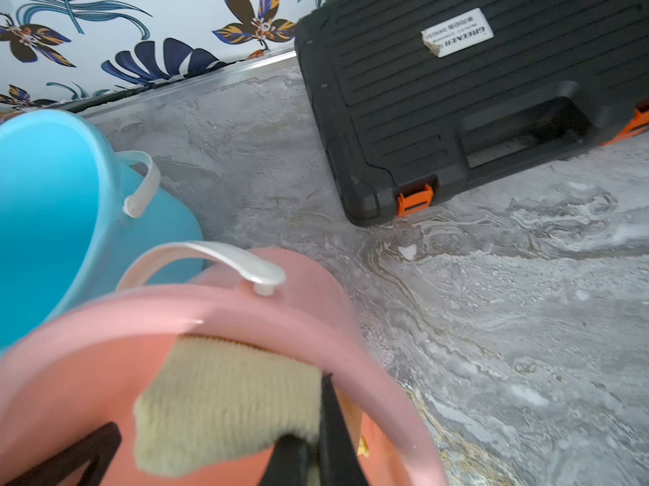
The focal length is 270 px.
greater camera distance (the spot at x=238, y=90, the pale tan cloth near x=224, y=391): the spot at x=238, y=90
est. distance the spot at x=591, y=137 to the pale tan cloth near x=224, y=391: 37.6 centimetres
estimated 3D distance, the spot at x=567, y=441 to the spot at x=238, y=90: 58.6 centimetres
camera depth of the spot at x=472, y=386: 29.7 centimetres
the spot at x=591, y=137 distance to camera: 27.4 centimetres
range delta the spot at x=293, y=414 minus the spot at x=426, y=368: -24.1 centimetres
